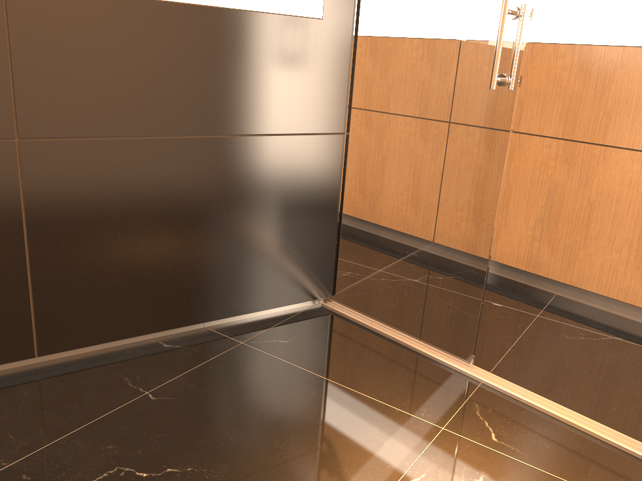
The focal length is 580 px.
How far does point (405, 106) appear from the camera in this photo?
8.51 feet

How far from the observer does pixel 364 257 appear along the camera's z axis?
9.59 feet

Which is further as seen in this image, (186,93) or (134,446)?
(186,93)

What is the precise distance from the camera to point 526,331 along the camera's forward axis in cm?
303

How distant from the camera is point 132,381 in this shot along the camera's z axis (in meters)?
2.32

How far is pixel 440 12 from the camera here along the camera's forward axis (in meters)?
2.39

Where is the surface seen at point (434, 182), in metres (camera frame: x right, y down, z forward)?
(0.50, -0.25, 2.55)

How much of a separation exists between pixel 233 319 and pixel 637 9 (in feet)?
8.46

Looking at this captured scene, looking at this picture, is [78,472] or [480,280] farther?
[480,280]

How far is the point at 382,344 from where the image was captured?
278 cm

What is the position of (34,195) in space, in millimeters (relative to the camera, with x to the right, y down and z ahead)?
(-1067, -167, 2159)

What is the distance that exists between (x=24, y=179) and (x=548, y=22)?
111 inches

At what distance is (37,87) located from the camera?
206 centimetres

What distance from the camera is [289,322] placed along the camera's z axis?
2930mm

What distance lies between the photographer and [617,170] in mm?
3147

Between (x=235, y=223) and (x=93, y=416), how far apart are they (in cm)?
102

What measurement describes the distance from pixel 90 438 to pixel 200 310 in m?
0.85

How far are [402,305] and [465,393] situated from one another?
1.78 ft

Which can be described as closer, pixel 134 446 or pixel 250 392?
pixel 134 446

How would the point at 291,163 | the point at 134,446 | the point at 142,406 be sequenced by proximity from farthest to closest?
the point at 291,163 > the point at 142,406 > the point at 134,446

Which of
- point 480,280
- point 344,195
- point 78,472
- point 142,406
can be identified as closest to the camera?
point 78,472

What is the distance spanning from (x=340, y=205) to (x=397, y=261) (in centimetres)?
43

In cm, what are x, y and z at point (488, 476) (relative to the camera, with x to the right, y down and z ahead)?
(56, 79, 193)
